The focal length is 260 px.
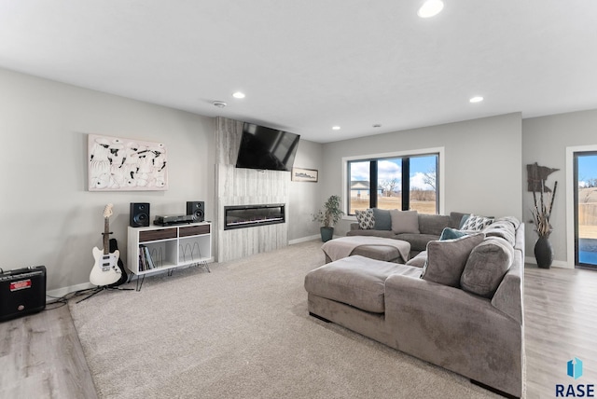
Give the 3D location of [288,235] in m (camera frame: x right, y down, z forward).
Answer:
(-0.23, 0.85, 6.16)

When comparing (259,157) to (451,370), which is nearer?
(451,370)

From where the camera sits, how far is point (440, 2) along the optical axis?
1.78 meters

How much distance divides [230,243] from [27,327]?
2732mm

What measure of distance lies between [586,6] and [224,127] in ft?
14.4

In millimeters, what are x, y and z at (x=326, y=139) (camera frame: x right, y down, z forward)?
(692, -1513, 6566)

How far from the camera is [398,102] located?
12.5 feet

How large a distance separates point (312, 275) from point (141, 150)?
3.03m

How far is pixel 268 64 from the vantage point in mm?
2709

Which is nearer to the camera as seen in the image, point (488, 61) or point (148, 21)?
point (148, 21)

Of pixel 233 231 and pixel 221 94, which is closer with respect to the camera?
pixel 221 94

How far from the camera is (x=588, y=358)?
1961 mm

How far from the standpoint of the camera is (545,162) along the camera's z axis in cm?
443

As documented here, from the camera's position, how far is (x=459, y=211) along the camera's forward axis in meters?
4.84

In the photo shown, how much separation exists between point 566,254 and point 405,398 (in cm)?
462

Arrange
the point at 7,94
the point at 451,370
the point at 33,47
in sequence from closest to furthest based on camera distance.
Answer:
the point at 451,370, the point at 33,47, the point at 7,94

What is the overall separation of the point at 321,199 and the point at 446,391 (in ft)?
18.5

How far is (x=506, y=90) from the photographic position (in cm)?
334

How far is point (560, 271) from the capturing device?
4.05m

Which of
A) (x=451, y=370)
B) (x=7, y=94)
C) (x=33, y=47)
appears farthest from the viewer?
(x=7, y=94)

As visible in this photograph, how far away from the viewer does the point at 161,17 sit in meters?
1.97

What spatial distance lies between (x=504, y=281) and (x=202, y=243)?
386cm

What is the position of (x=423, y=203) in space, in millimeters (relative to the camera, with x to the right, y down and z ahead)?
(2612, 87, 5438)
